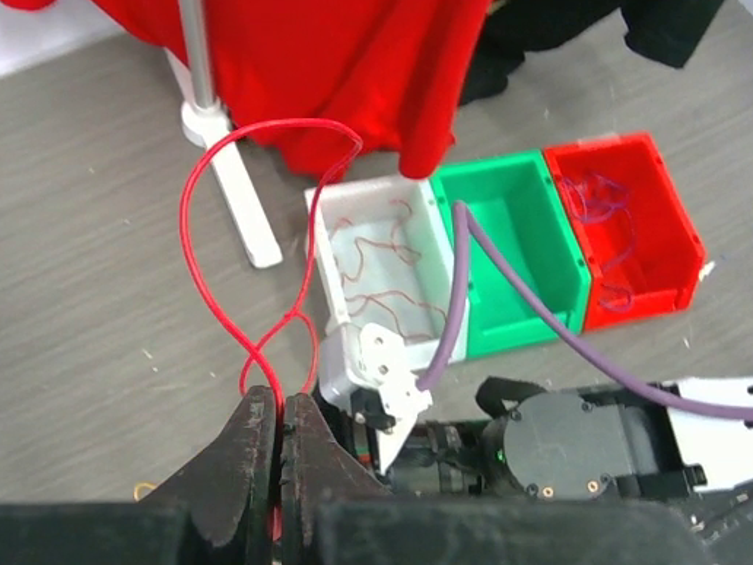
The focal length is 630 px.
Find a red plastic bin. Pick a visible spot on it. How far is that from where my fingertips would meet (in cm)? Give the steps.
Where the fingertips would meet: at (273, 396), depth ≈ 14.9 cm
Red plastic bin: at (638, 240), depth ≈ 66.3 cm
Ahead = object depth − fingertip depth = 66.3 − 14.9 = 51.4 cm
Right of the fingertips ≈ 37.7 cm
Down from the fingertips ≈ -10.3 cm
Total distance = √(ahead² + right² + down²) = √(51.4² + 37.7² + (-10.3)²) = 64.6 cm
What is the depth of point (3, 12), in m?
0.652
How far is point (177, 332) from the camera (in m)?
0.627
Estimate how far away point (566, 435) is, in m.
0.309
